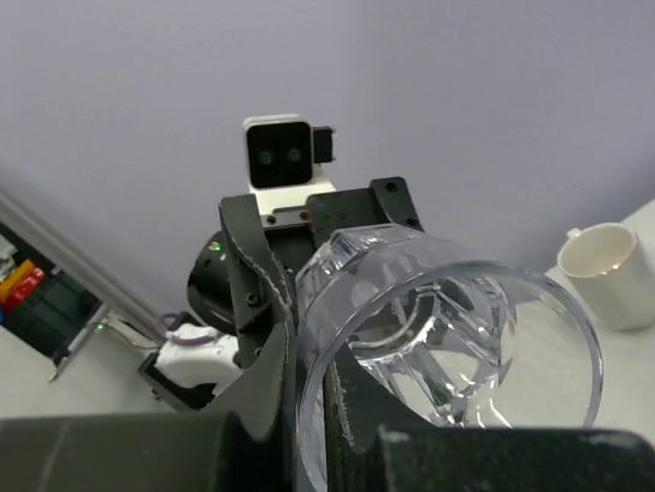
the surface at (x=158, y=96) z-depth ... 63.1 cm
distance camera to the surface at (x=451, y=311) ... 16.2 cm
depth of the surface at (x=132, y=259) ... 72.7 cm
